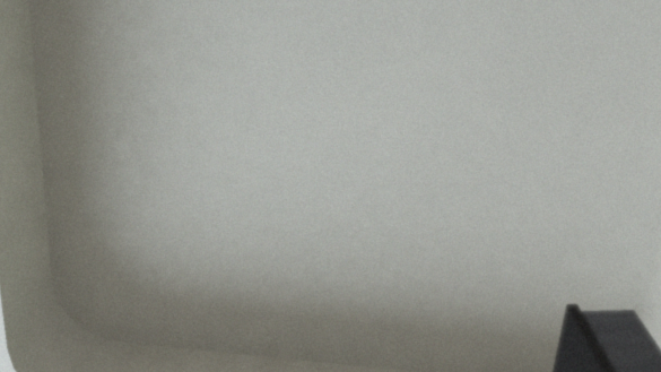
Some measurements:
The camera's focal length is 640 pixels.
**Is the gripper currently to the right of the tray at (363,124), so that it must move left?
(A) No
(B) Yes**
A

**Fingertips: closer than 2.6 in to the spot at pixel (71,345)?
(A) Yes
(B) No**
B

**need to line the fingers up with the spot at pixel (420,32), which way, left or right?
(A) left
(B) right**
B

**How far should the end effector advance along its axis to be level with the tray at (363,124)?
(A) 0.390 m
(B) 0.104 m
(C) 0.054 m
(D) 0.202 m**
B

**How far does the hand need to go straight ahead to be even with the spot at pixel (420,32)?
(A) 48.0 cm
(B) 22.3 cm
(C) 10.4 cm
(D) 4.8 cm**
C

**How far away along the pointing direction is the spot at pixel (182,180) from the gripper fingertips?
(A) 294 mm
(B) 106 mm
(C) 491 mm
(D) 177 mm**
B

